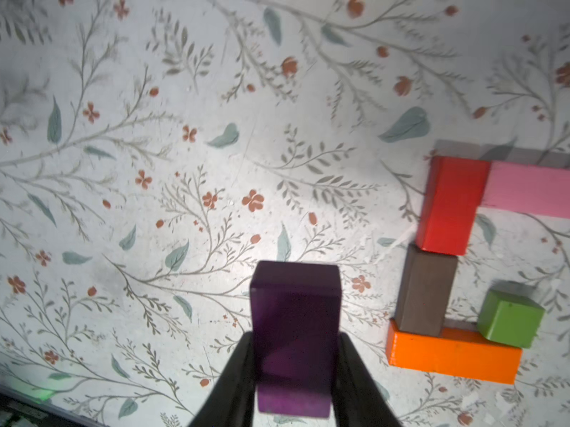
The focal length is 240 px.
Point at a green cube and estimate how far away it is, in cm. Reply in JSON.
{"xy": [511, 315], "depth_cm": 16.8}
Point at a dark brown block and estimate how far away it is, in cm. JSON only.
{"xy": [428, 269], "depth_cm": 16.8}
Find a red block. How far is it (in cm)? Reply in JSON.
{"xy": [456, 180], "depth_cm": 15.5}
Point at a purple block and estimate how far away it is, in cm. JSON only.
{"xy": [295, 291], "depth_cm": 7.3}
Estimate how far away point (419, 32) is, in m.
0.154
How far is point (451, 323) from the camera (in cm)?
19.0
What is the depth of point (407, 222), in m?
0.179
